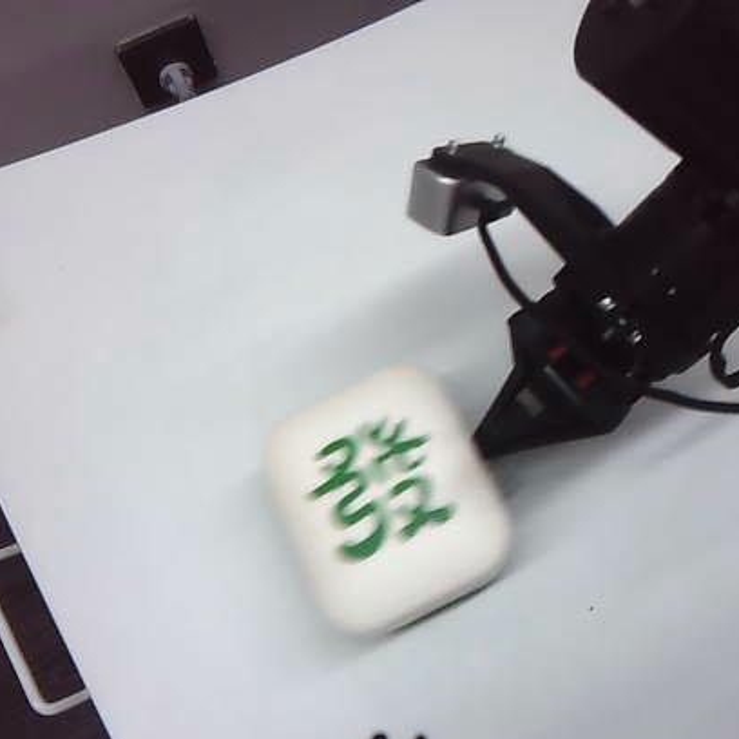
Work out how far the black wall plate at column 167, row 60 is from the foam mahjong at column 390, row 495.
approximately 70.7 cm
Before the grasp: does the foam mahjong at column 390, row 495 fit within a 3.9 cm grip aperture? Write 1 for yes and 0 for no.
0
Quick one: depth of the foam mahjong at column 390, row 495?
approximately 33.6 cm
